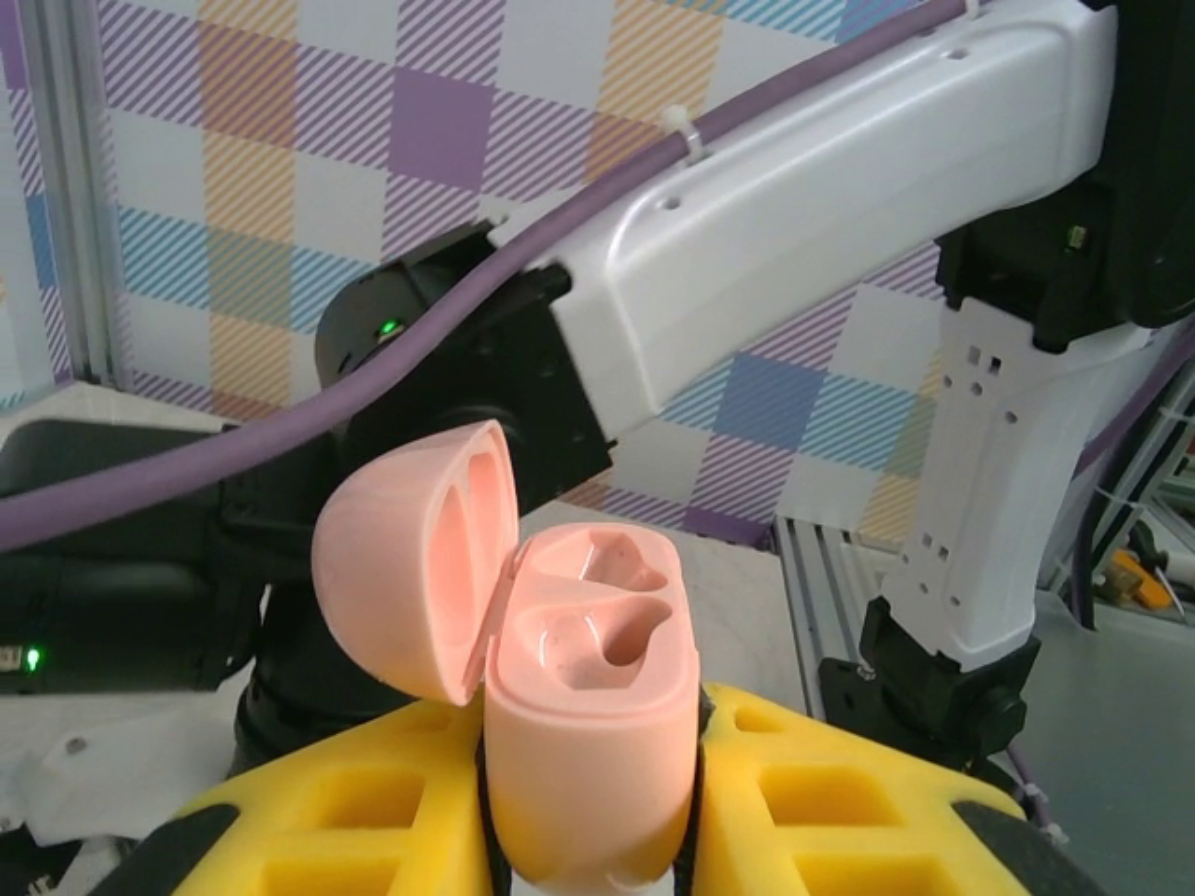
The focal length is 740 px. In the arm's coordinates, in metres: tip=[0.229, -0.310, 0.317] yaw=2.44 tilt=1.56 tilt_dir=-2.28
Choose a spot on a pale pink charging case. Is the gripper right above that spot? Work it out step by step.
Pale pink charging case: at (589, 747)
Where the gripper would land: (593, 727)
Offset right in the picture ≈ -0.006 m
Offset up in the picture ≈ -0.024 m
Picture right, in the arm's axes = (cos(yaw), sin(yaw)) = (cos(2.44), sin(2.44)) = (-0.764, 0.645)
Picture up, in the arm's axes = (-sin(yaw), cos(yaw)) = (-0.645, -0.764)
Move = offset right · picture right + offset up · picture up = -0.006 · (-0.764, 0.645) + (-0.024) · (-0.645, -0.764) = (0.020, 0.014) m
Goal = tip + move = (0.229, -0.310) + (0.020, 0.014) = (0.249, -0.296) m
Distance to move = √(0.020² + 0.014²) = 0.024 m
Lined up (within 0.02 m)? 0.024 ≥ 0.02, so no
